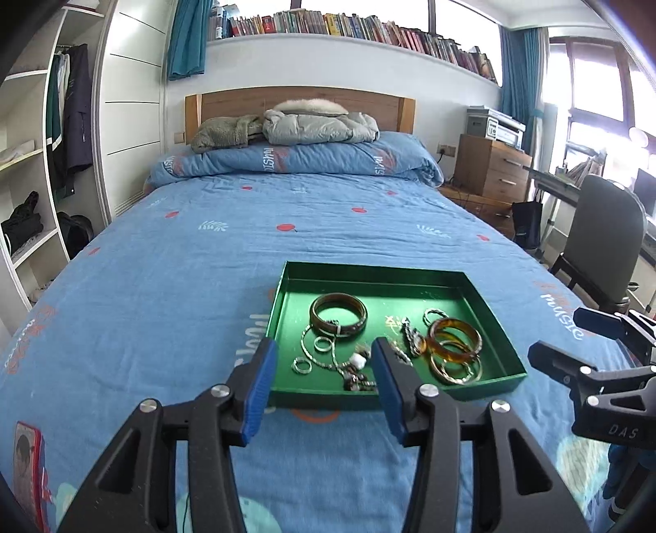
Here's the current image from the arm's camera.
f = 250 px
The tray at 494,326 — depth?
28 cm
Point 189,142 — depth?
136 cm
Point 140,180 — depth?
116 cm
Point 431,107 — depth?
141 cm
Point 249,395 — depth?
7 cm
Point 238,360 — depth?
25 cm
